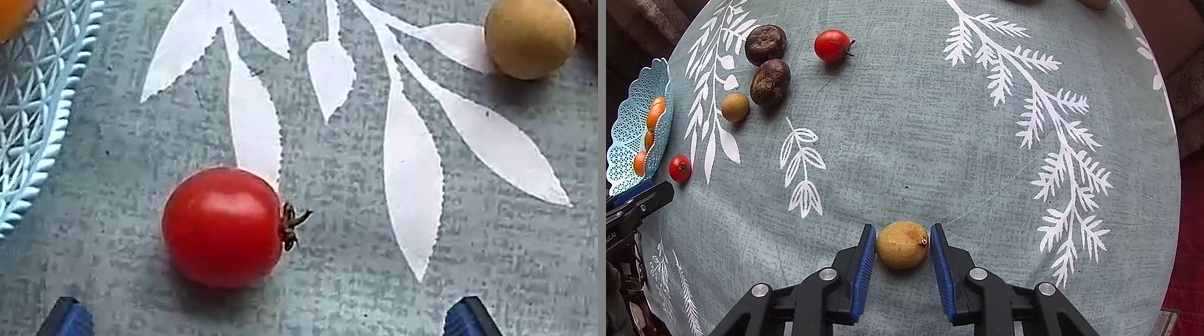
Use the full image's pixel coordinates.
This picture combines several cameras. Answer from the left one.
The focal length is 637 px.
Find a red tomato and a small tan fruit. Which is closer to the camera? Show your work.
Red tomato: pixel (224, 228), depth ≈ 14.2 cm
Small tan fruit: pixel (529, 32), depth ≈ 16.4 cm
Depths: 14.2 < 16.4
Answer: red tomato
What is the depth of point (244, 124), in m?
0.170
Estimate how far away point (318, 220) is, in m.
0.166
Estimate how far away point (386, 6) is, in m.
0.182
